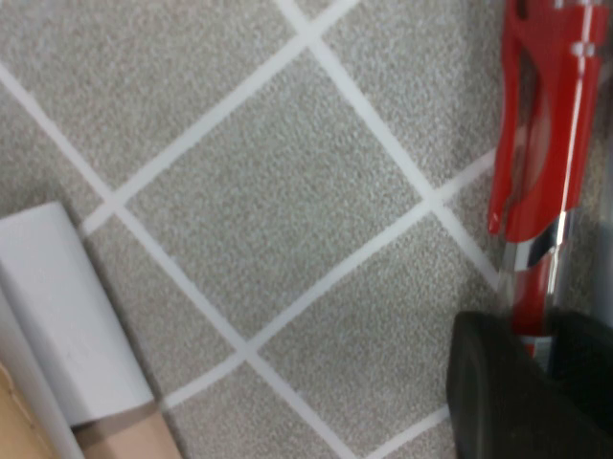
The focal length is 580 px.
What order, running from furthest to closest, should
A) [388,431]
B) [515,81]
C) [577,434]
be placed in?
[388,431], [515,81], [577,434]

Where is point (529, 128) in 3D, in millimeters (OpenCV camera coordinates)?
(40, -19, 102)

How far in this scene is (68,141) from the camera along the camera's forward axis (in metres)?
0.110

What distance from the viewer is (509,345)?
0.318 feet

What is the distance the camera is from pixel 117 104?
108 mm

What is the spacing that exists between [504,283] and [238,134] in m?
0.058

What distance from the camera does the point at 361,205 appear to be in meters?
0.112

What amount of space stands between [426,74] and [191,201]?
5.0 cm

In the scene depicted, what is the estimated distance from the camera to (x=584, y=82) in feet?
0.315

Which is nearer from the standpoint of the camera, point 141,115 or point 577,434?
point 577,434

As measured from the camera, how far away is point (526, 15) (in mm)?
97

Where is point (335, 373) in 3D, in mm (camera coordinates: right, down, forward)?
(7, 29, 123)

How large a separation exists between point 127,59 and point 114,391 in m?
0.067

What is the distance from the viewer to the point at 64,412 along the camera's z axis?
0.119 meters

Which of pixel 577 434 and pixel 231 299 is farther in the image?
pixel 231 299

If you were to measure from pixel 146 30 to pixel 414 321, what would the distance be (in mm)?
76

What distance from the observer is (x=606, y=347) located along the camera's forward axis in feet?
0.317

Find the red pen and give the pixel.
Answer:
[536,171]
